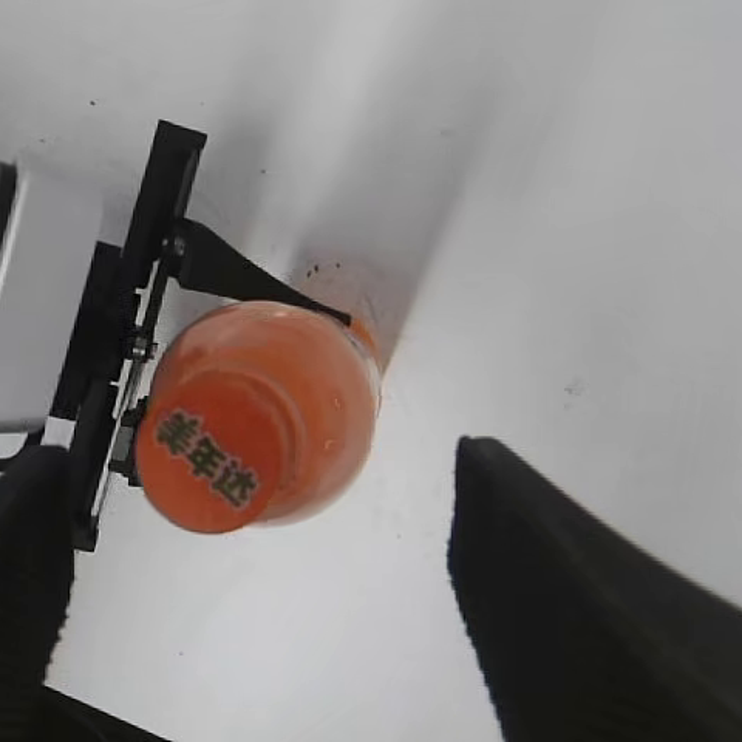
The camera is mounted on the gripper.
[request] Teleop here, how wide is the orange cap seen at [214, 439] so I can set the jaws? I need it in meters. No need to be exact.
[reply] approx. 0.03 metres
